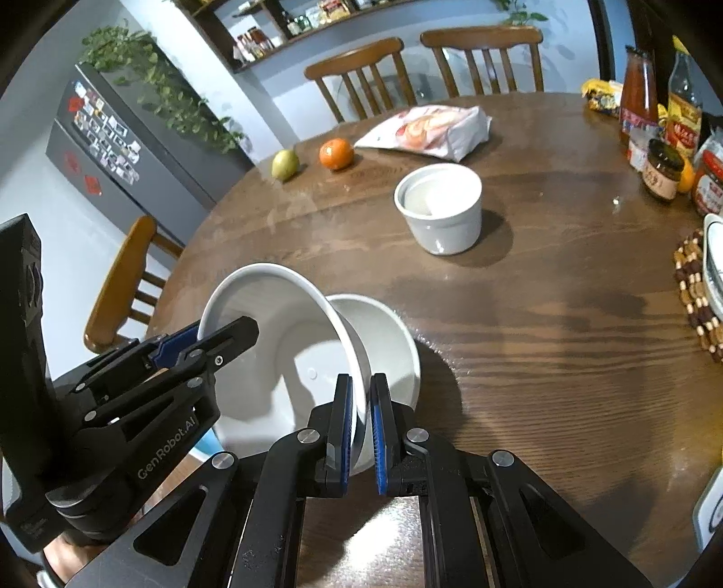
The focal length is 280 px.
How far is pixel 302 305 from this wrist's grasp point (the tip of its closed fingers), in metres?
0.054

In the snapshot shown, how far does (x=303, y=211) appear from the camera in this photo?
42.9cm

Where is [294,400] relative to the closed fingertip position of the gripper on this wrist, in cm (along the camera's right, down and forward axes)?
(-4.1, 2.0, 3.5)

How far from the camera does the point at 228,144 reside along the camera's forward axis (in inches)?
45.85

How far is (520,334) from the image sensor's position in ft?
0.677

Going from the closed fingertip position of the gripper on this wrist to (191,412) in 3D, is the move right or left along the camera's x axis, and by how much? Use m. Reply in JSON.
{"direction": "left", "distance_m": 0.060}

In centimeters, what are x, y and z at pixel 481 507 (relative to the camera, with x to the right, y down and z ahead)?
(3.6, 5.7, 6.0)

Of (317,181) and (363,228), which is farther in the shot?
(317,181)

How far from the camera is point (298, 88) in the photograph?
1099mm

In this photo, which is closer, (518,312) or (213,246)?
(518,312)

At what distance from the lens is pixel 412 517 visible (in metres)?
0.170

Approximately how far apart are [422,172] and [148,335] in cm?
60.9

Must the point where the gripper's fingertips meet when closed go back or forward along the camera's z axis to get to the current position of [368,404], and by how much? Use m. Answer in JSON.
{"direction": "back", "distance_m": 0.025}

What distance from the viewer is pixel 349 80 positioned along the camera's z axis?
910mm

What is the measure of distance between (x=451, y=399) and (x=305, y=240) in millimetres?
290

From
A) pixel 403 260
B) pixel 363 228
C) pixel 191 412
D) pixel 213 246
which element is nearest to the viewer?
pixel 191 412

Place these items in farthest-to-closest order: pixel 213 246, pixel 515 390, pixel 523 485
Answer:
pixel 213 246 > pixel 515 390 > pixel 523 485

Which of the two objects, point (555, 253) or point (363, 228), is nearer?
point (555, 253)

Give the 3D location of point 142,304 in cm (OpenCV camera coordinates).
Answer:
(-62.4, -1.6, 62.8)

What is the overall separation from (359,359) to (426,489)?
56mm

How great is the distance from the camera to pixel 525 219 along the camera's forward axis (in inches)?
10.06

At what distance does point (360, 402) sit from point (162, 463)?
77 millimetres

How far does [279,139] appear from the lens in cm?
126.6

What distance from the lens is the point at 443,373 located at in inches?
8.69

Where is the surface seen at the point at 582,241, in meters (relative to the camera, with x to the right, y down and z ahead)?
(0.232, -0.071, 0.214)

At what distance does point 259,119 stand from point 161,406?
153.0 centimetres

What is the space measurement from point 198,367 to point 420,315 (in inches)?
7.77
